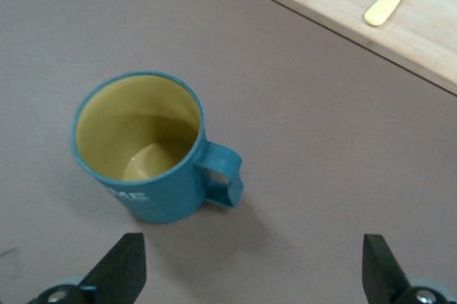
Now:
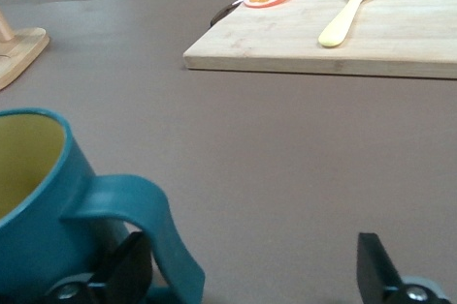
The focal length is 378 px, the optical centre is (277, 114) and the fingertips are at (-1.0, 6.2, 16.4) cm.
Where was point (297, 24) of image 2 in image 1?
out of view
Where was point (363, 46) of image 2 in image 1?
[395, 35]
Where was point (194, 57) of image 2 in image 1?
out of view
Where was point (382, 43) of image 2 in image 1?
[411, 37]
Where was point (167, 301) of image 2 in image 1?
[220, 193]
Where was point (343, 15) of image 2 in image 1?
out of view
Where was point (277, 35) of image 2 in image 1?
out of view
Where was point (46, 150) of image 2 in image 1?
[181, 112]
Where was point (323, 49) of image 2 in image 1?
[365, 25]
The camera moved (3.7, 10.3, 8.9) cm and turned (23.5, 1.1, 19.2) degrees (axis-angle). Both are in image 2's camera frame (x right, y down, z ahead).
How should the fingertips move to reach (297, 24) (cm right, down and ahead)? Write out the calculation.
Same point in image 1: out of view, so can't triangulate
Depth ~ 37.9 cm
Right of the camera = (x - centre x) * depth / focal length = (297 - 277) * 37.9 / 378 = 2.0 cm
Down from the camera = (y - centre y) * depth / focal length = (24 - 114) * 37.9 / 378 = -9.0 cm
From the fingertips = (right, down, depth) - fingertips = (2.0, -9.0, 37.9) - (-1.0, 6.2, 16.4) = (3.0, -15.2, 21.5) cm
If I closed now, would that point be between the fingertips? no
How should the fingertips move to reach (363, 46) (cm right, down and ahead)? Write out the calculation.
Same point in image 1: (395, 35)
Lens distortion: small
Without the rotation = (395, 35) rotated by (-23.5, -1.1, -19.2) degrees = (379, 157)
Parallax in y = 157 - 46 = 111 px
Pixels from centre = 157 - 114 = 43 px
Depth = (focal length * move down - pixels from centre * move ahead) / parallax = (378 * 10.3 - 43 * 8.9) / 111 = (3893.4 - 382.7) / 111 = 3510.7 / 111 = 31.6 cm
Right of the camera = (x - centre x) * depth / focal length = (363 - 277) * 31.6 / 378 = 7.2 cm
Down from the camera = (y - centre y) * depth / focal length = (46 - 114) * 31.6 / 378 = -5.7 cm
From the fingertips = (right, down, depth) - fingertips = (7.2, -5.7, 31.6) - (-1.0, 6.2, 16.4) = (8.2, -11.9, 15.2) cm
If I closed now, would that point be between the fingertips? no
